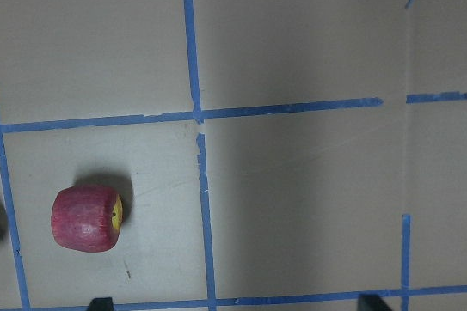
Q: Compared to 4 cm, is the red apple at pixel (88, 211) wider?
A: Yes
